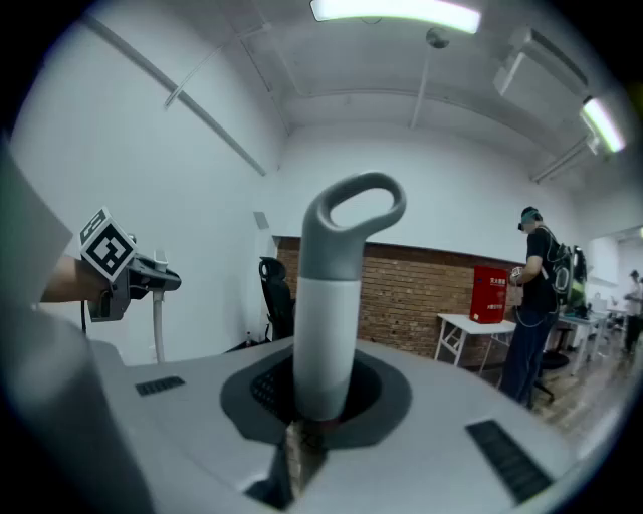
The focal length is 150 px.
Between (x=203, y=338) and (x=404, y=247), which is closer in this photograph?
(x=203, y=338)

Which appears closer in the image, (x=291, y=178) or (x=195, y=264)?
(x=195, y=264)

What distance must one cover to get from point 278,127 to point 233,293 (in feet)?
6.878

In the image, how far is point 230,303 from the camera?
4.447ft

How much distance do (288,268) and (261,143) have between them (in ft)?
4.904

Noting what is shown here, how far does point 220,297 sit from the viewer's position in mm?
1226

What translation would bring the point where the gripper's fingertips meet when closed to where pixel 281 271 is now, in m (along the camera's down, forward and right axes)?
(0.026, 0.912, -0.275)

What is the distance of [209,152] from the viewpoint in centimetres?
87.6

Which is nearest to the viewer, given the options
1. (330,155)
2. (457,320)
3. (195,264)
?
(195,264)

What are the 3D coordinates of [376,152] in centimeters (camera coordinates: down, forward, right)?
(-128.9, 153.3, 63.4)

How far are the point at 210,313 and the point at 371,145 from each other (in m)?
2.495

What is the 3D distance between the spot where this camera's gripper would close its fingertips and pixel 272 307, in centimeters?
128.8

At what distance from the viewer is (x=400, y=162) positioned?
146.4 centimetres

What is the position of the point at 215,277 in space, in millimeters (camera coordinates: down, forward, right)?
(154, 1164, -941)

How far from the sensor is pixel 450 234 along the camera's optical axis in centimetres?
130.4

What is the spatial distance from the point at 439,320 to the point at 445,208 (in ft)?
4.047

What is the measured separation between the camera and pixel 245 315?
62.50 inches

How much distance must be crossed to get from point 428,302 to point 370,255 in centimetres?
83.6

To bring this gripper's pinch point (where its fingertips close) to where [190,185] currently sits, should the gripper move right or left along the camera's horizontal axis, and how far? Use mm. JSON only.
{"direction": "left", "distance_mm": 934}

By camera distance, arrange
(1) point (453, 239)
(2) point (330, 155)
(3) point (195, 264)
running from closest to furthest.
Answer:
(3) point (195, 264), (1) point (453, 239), (2) point (330, 155)

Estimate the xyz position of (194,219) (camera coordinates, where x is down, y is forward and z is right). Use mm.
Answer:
(-301, 904, -948)

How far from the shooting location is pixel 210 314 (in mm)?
1116

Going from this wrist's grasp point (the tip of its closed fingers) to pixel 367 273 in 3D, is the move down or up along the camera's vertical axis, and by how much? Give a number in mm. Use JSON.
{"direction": "down", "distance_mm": 95}

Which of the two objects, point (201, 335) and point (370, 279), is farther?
point (370, 279)

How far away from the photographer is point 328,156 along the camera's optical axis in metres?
1.654

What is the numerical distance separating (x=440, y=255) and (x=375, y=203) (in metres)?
0.931

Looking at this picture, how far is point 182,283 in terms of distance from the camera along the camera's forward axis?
86.0 cm
